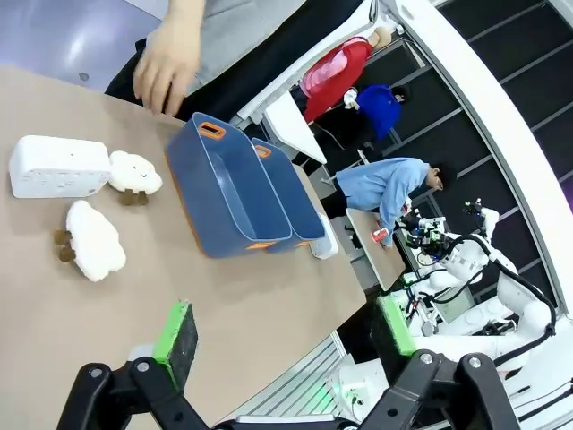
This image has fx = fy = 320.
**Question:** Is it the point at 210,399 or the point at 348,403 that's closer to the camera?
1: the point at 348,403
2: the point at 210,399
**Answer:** 2: the point at 210,399

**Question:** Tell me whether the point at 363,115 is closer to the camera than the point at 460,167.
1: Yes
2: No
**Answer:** 1: Yes

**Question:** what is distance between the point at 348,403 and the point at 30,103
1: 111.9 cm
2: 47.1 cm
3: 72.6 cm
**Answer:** 1: 111.9 cm

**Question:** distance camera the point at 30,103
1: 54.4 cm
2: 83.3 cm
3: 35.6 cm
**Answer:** 3: 35.6 cm

